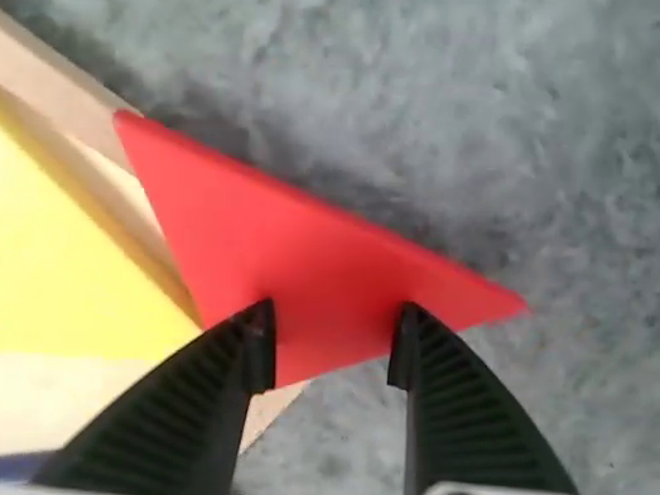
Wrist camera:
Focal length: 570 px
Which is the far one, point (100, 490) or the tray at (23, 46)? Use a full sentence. Comparing how far point (100, 490) and the tray at (23, 46) are from the camera, the farther is the tray at (23, 46).
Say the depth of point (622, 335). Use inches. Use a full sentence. Point (622, 335) is at a depth of 6 inches.
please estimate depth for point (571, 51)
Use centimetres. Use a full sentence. From where the picture was taken, point (571, 51) is about 12 centimetres away.
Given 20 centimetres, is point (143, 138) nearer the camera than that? Yes
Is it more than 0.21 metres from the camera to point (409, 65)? No
